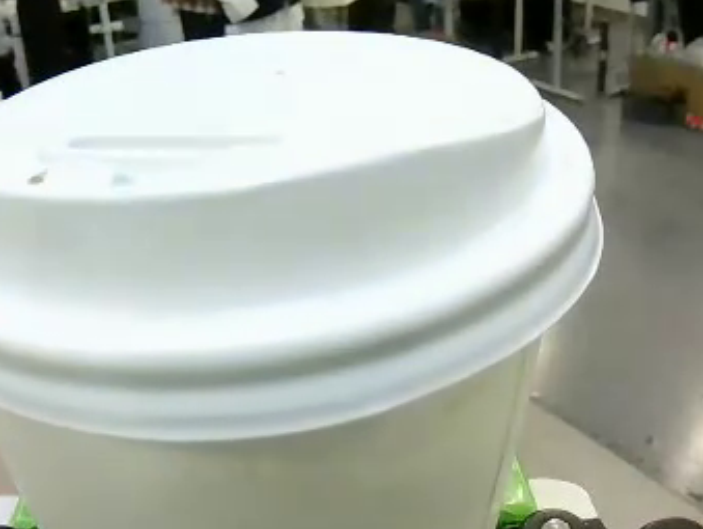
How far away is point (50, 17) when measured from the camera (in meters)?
3.857

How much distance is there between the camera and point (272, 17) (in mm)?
2943

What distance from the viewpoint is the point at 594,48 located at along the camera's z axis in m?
5.658

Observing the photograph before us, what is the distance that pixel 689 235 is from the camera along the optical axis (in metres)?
3.074

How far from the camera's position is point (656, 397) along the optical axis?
86.44 inches

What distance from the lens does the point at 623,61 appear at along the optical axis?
17.659 ft

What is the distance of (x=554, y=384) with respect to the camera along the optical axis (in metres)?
2.275
